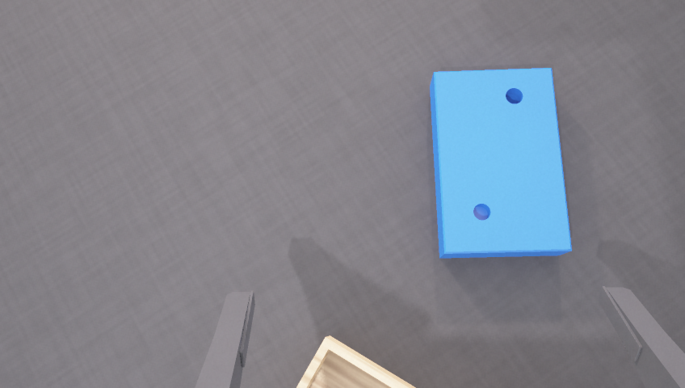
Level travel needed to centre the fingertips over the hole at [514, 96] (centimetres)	8 centimeters
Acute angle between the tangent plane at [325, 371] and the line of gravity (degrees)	90°
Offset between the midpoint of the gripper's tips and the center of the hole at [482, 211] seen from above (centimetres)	3 centimeters
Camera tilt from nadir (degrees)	13°
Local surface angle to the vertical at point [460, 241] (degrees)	90°
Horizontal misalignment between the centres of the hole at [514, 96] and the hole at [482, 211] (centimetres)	4 centimeters
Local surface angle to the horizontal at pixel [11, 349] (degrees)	0°
